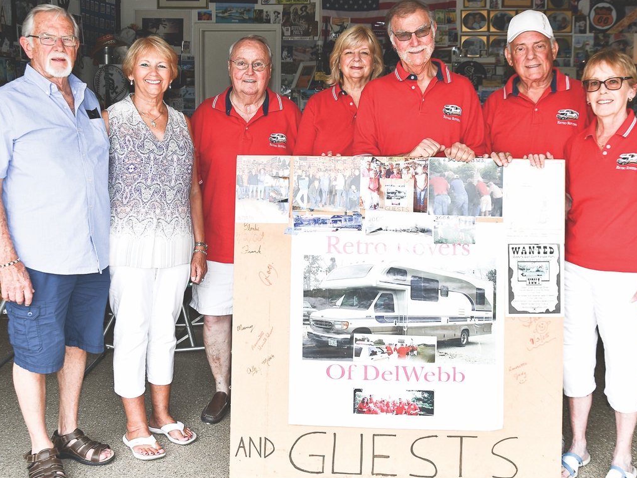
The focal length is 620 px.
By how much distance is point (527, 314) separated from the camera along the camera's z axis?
2.23 m

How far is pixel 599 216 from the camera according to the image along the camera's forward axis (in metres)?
2.34

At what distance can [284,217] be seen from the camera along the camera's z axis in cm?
229

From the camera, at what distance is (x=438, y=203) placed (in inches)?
87.2

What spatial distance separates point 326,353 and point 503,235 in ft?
2.54

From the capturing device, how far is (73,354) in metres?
2.58

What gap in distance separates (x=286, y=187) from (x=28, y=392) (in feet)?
4.16

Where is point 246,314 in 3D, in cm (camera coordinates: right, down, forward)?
(-27, 28, 231)

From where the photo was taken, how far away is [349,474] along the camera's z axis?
226cm

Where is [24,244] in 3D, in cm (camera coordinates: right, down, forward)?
(-108, 2, 228)

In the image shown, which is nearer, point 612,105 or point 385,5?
point 612,105

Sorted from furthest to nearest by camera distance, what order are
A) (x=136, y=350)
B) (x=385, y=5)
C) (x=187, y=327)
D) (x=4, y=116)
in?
(x=385, y=5), (x=187, y=327), (x=136, y=350), (x=4, y=116)

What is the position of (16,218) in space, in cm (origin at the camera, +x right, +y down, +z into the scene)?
(-110, -8, 228)

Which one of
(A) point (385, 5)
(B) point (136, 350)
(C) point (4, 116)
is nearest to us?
(C) point (4, 116)

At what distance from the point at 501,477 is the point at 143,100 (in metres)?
2.04

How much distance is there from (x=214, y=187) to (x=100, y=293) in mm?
733

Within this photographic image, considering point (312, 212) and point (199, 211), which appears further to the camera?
point (199, 211)

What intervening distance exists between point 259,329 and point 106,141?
3.19 ft

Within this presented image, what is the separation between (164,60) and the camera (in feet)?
8.38

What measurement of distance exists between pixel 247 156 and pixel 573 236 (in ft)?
4.30

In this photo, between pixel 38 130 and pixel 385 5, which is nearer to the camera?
pixel 38 130

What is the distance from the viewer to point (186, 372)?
368 centimetres

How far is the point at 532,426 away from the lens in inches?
87.1
